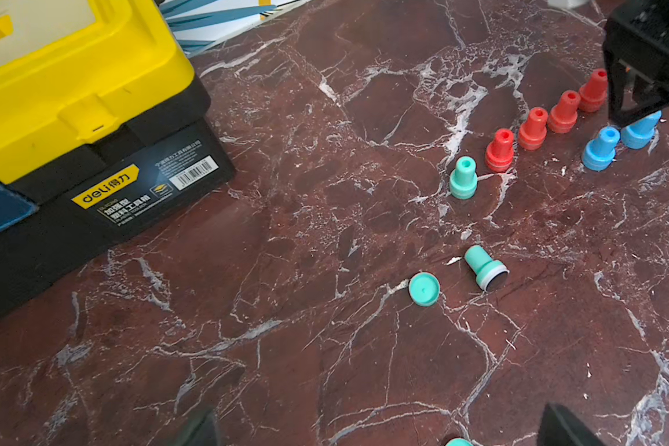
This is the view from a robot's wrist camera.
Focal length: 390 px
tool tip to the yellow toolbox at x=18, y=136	12 in
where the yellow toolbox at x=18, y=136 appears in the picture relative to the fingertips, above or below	above
